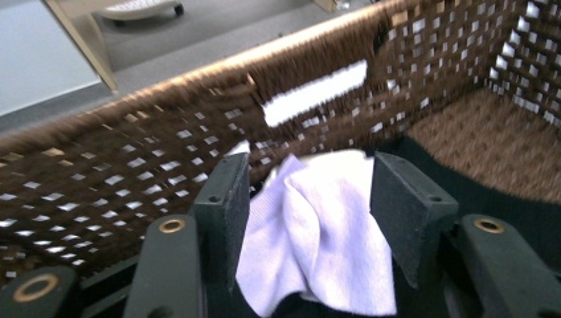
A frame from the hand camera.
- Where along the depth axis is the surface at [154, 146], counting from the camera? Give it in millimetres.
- 148 millimeters
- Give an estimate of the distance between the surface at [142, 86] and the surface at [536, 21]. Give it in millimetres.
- 1387 millimeters
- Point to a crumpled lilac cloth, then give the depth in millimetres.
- [318, 239], 161 millimeters
